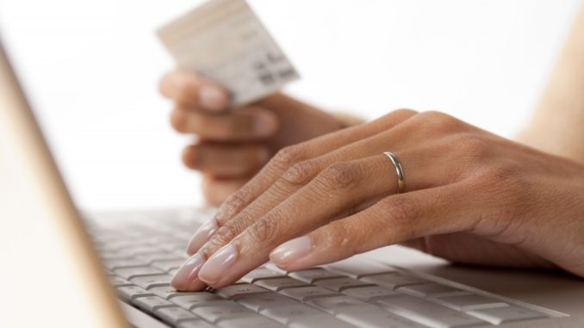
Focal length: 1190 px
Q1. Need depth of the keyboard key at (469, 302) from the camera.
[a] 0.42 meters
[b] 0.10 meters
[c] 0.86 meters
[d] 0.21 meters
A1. a

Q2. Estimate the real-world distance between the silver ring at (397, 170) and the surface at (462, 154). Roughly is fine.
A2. 0.03 meters.

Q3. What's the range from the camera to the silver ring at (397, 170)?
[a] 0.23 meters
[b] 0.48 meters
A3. b

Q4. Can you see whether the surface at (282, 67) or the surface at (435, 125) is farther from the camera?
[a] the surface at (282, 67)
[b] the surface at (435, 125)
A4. a

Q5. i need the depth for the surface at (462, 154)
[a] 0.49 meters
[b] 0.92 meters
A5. a

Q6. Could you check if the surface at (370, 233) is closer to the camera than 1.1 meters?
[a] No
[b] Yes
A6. b

